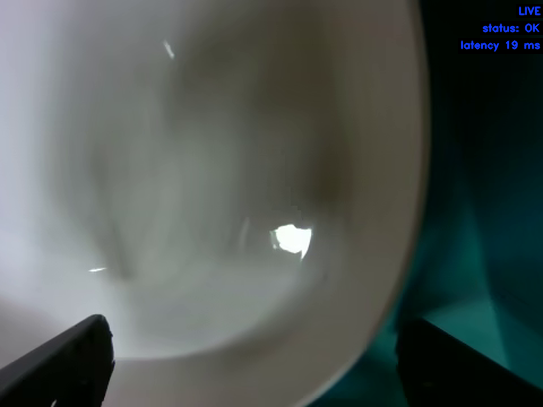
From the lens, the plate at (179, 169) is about 9.8 cm away.
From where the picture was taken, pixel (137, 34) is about 8.3 cm away.
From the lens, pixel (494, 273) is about 9.8 cm away.
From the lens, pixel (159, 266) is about 11.4 cm away.
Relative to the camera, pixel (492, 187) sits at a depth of 8.7 cm.
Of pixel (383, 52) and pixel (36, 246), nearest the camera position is pixel (383, 52).
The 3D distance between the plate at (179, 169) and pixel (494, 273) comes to 8.8 cm.
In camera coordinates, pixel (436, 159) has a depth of 8.4 cm.
